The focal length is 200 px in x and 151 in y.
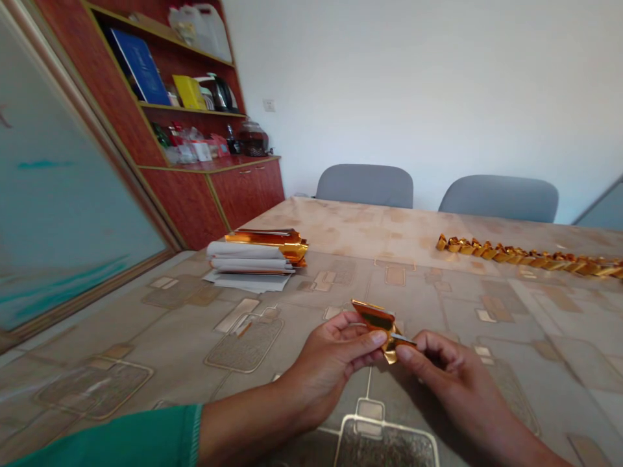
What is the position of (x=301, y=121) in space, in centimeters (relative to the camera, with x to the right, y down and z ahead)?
(-6.1, -109.0, 152.6)

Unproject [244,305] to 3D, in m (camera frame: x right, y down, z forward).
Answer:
(-0.100, 0.148, 0.351)

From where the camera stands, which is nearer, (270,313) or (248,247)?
(270,313)

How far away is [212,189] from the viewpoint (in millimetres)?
1271

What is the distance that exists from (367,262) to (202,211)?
1.224m

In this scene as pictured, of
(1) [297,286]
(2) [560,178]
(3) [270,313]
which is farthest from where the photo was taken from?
(2) [560,178]

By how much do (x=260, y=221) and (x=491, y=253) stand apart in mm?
609

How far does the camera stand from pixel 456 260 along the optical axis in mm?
417

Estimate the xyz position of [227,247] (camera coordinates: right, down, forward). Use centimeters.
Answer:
(-14.3, 3.3, 40.4)

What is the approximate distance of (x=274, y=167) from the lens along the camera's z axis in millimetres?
1829

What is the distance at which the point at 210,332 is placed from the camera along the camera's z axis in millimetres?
313

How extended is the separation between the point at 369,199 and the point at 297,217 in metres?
0.361

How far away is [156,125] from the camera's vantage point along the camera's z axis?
1.316 m

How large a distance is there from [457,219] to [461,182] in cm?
21.1

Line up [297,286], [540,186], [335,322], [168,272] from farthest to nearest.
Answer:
[540,186]
[168,272]
[297,286]
[335,322]

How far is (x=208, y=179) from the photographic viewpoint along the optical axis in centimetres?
123.6

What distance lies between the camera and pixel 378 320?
0.738 ft

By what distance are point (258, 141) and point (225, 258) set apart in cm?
160.8

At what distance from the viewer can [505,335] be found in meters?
0.250

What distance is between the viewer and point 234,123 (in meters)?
1.698

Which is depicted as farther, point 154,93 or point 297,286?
point 154,93

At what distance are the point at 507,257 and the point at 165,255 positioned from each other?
1.915 m

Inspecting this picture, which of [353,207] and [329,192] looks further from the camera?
[329,192]
